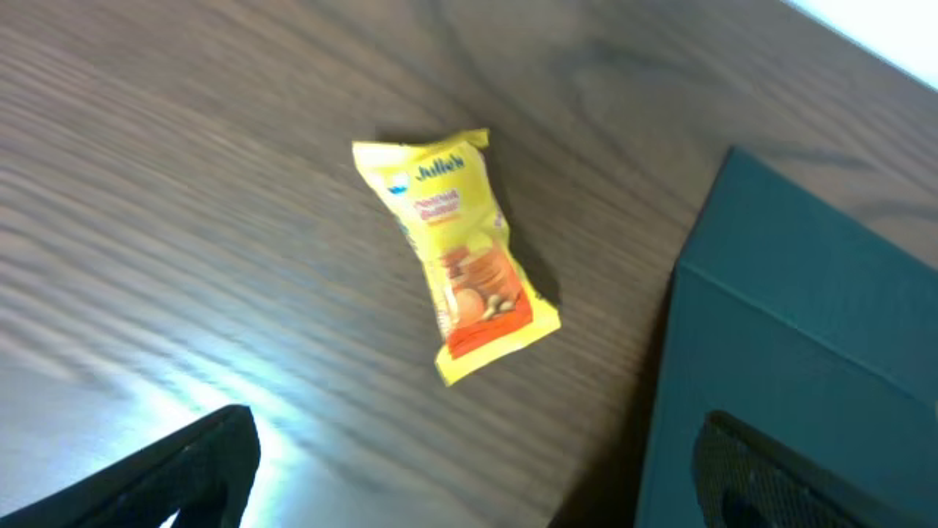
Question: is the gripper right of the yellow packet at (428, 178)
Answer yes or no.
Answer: Yes

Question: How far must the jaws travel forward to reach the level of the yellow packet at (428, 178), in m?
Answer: 0.140 meters

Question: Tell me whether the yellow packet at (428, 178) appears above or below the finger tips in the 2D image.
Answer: Above

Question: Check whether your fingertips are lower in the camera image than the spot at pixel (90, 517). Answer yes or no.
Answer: No

